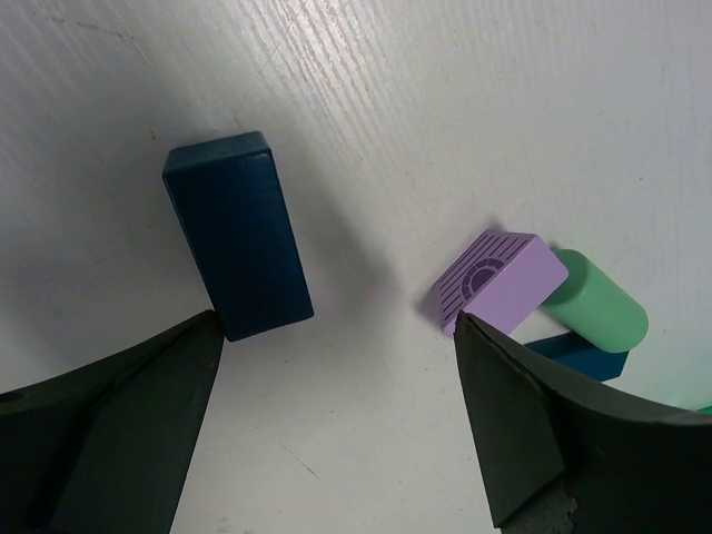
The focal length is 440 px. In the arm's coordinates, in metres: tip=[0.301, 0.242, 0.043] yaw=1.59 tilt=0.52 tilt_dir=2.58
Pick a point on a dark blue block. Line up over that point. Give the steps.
Dark blue block: at (224, 188)
Where the gripper would land: (317, 282)
Error right in the image ≈ -0.031 m
Error up in the image ≈ 0.049 m
Image right, in the arm's axes = (cos(yaw), sin(yaw)) = (cos(1.59), sin(1.59)) = (-0.019, 1.000)
Image up, in the arm's axes = (-sin(yaw), cos(yaw)) = (-1.000, -0.019)
Move = error right × image right + error up × image up = -0.031 × (-0.019, 1.000) + 0.049 × (-1.000, -0.019) = (-0.048, -0.032) m
Goal = tip + move = (0.301, 0.242) + (-0.048, -0.032) = (0.253, 0.210) m
Length of the move = √((-0.048)² + (-0.032)²) = 0.058 m
Already lined up (within 0.02 m)? 0.058 ≥ 0.02, so no
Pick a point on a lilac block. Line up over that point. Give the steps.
Lilac block: at (507, 273)
Where the gripper would land: (317, 282)
Error right in the image ≈ 0.070 m
Error up in the image ≈ 0.007 m
Image right, in the arm's axes = (cos(yaw), sin(yaw)) = (cos(1.59), sin(1.59)) = (-0.019, 1.000)
Image up, in the arm's axes = (-sin(yaw), cos(yaw)) = (-1.000, -0.019)
Move = error right × image right + error up × image up = 0.070 × (-0.019, 1.000) + 0.007 × (-1.000, -0.019) = (-0.008, 0.070) m
Goal = tip + move = (0.301, 0.242) + (-0.008, 0.070) = (0.293, 0.312) m
Length of the move = √((-0.008)² + 0.070²) = 0.070 m
Already lined up (within 0.02 m)? 0.070 ≥ 0.02, so no
